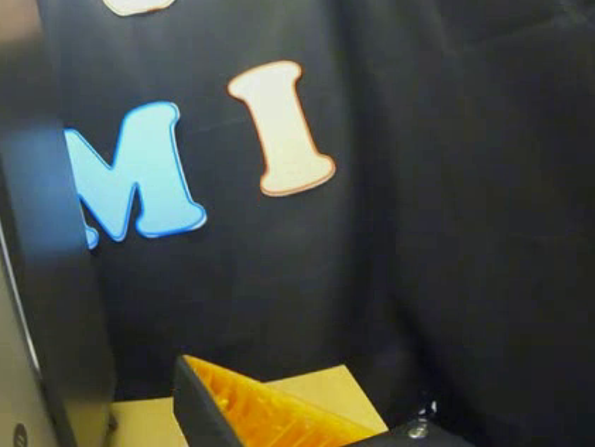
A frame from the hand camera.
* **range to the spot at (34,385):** 35.2 cm
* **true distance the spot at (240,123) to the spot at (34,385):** 68.8 cm
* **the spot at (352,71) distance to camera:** 93.0 cm
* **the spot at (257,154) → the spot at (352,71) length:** 29.5 cm
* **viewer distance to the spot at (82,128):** 81.4 cm
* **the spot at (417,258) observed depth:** 88.8 cm
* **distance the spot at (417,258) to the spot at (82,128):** 74.4 cm
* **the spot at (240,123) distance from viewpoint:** 89.4 cm
